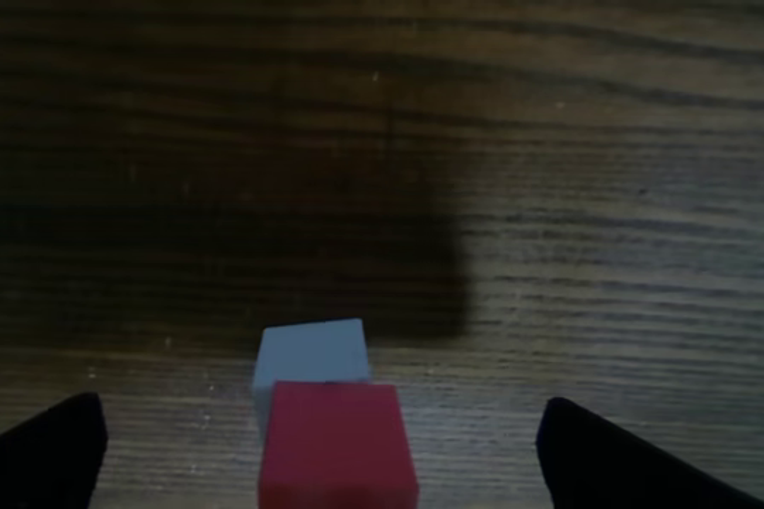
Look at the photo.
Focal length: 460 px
Question: Please report the up or down distance, in the wrist camera image, between the gripper's pointing line and the pale grey cube at column 311, row 349. (Unit: cm)
Answer: Up: 0.6 centimeters.

Question: How far must the jaws travel forward to reach the level of the pale grey cube at column 311, row 349? (Unit: cm)
Answer: 1.7 centimeters.

Question: Looking at this frame, how far are the fingertips from the red cube at column 338, row 444? (Unit: cm)
Answer: 2.0 centimeters.

Question: How far left or right of the fingertips is the pale grey cube at column 311, row 349? (Unit: cm)
Answer: Left: 0.2 centimeters.

